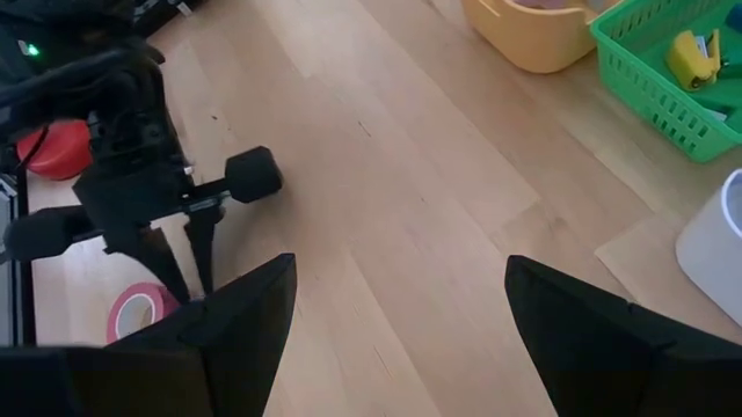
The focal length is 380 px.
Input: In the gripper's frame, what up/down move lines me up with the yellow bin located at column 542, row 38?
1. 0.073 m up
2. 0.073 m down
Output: 1. 0.073 m up
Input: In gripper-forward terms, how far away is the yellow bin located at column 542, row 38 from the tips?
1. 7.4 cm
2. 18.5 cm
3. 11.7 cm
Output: 2. 18.5 cm
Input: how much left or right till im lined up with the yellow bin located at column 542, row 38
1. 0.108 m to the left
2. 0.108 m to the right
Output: 2. 0.108 m to the right
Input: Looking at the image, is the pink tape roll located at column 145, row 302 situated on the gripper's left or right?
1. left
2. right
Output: 1. left
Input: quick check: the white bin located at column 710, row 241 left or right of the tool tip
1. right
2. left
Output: 1. right
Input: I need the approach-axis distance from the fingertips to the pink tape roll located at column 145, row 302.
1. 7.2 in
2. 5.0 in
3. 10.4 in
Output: 1. 7.2 in
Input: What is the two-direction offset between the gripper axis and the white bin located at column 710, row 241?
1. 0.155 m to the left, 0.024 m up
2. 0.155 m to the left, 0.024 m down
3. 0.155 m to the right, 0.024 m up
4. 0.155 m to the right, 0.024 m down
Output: 4. 0.155 m to the right, 0.024 m down
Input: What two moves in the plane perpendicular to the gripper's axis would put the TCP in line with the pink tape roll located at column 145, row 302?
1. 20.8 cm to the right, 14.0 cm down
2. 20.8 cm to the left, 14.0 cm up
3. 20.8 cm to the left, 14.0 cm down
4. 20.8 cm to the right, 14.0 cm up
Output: 3. 20.8 cm to the left, 14.0 cm down
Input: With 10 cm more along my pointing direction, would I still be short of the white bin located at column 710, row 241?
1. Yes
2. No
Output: 2. No
